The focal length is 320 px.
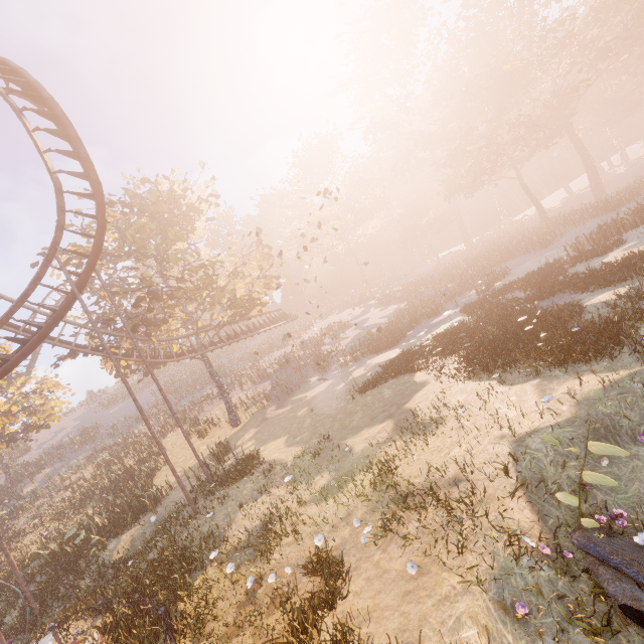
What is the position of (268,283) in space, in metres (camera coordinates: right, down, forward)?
(-4.44, -3.20, 26.58)

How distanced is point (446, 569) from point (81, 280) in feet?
52.8

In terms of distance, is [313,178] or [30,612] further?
[313,178]

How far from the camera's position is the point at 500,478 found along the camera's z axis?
6.16m

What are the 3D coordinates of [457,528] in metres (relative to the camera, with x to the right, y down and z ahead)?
(2.50, 3.82, 5.95)

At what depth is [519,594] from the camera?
4625 millimetres

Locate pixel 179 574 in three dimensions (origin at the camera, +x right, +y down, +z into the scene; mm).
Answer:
(-4277, 7571, 9672)

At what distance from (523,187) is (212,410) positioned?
47.6 m

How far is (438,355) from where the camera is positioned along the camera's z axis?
48.6 feet

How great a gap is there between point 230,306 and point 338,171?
38447 millimetres

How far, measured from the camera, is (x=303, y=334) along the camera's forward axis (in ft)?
164

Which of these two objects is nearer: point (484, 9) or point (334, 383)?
point (334, 383)

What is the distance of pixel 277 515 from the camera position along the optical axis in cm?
1025

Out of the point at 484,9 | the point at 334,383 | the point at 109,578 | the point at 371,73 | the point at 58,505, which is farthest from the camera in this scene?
the point at 371,73

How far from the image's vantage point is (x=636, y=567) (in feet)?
13.3

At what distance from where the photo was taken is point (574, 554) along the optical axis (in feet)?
16.5

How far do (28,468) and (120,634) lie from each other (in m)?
43.7

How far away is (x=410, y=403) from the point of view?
12594 mm

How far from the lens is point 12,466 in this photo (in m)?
41.8

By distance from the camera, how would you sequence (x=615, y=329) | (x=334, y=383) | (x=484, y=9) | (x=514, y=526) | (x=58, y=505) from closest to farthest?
(x=514, y=526) < (x=615, y=329) < (x=334, y=383) < (x=58, y=505) < (x=484, y=9)

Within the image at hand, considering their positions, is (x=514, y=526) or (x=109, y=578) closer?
(x=514, y=526)

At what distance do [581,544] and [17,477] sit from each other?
5374 cm

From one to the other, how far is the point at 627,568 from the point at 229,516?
1052cm
